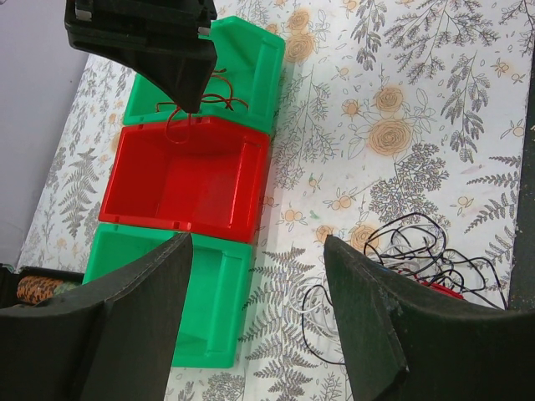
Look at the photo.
- Determine whether the red tray located at (194, 179) or the green tray located at (212, 315) is closer to the gripper's fingertip.
- The green tray
